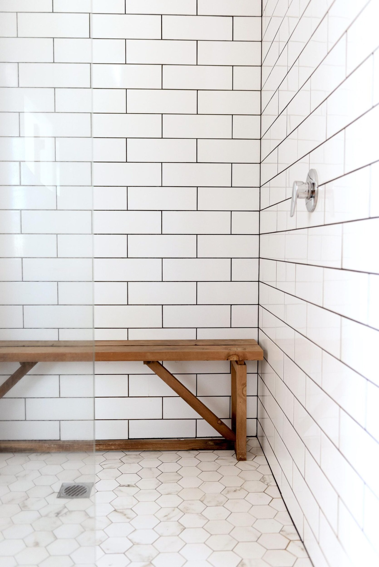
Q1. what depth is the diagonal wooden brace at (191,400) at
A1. Its depth is about 274 centimeters.

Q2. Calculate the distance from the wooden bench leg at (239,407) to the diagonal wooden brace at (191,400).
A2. Around 20 centimeters.

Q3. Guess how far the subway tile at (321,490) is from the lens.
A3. About 188 centimeters from the camera.

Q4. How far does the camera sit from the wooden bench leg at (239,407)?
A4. About 269 centimeters from the camera.

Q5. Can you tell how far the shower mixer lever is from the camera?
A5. The depth is 194 centimeters.

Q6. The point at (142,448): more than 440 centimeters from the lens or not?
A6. No.

